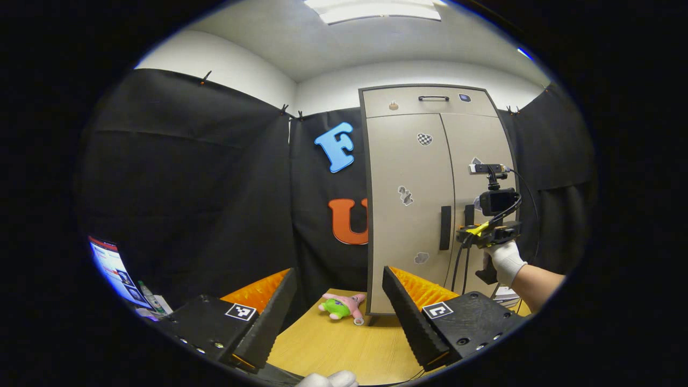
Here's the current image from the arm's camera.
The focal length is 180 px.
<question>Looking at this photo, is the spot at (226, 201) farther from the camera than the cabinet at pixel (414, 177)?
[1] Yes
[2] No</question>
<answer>1</answer>
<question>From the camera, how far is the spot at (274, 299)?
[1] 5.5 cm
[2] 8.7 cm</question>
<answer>2</answer>
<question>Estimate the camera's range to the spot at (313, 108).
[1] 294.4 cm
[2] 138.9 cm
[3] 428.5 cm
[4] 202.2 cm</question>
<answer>2</answer>
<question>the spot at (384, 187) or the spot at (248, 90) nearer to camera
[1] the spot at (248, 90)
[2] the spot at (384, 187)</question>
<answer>2</answer>
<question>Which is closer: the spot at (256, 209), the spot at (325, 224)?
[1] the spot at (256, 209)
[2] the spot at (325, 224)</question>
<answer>1</answer>
